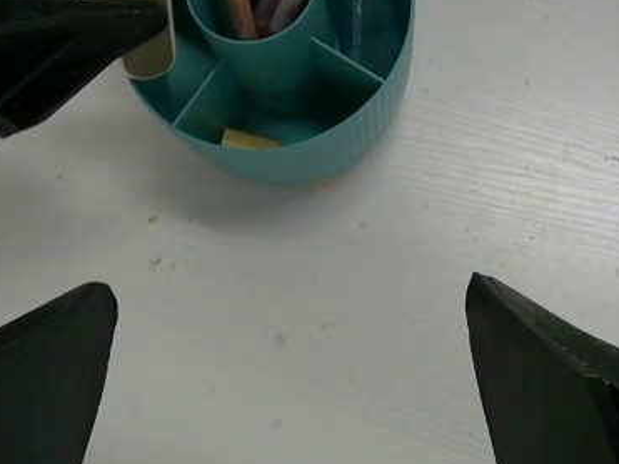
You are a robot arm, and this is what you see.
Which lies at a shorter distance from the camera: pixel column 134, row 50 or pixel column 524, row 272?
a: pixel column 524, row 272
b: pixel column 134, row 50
b

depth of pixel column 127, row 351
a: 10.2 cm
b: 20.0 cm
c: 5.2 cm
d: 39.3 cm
d

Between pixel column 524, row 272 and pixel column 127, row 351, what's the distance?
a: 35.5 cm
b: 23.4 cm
b

